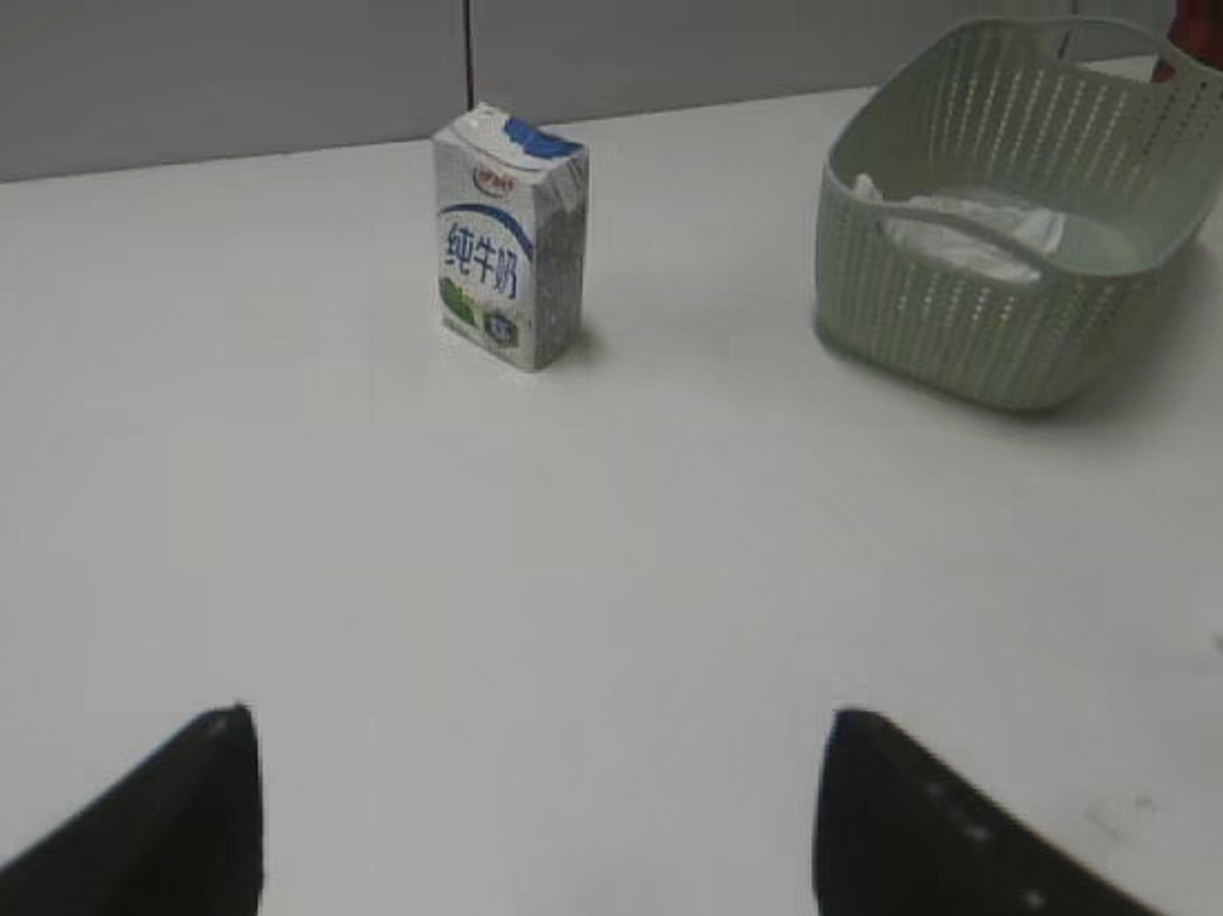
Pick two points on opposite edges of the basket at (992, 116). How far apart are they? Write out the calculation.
True size ≈ 15.5 cm
Opposite edges: (854, 120), (1169, 277)
Size in pixels = √((1169 − 854)² + (277 − 120)²) = 352 px
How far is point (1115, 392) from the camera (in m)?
0.52
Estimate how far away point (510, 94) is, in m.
0.67
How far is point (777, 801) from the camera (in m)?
0.38
